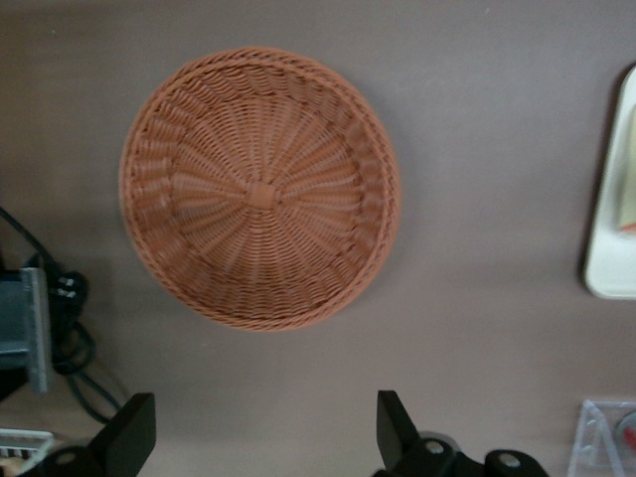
Input: What is the true 3D distance from the tray located at (x=608, y=268) to pixel (x=319, y=80)? Reply in plain English.
Output: Just about 39.3 cm.
Input: What is the true 3D distance from pixel (x=212, y=441) to pixel (x=26, y=126)? Reply in plain English.
Output: Just about 46.6 cm.
Input: What is the true 3D distance from pixel (x=17, y=235) to pixel (x=384, y=455)? Reply in plain English.
Output: Just about 53.3 cm.
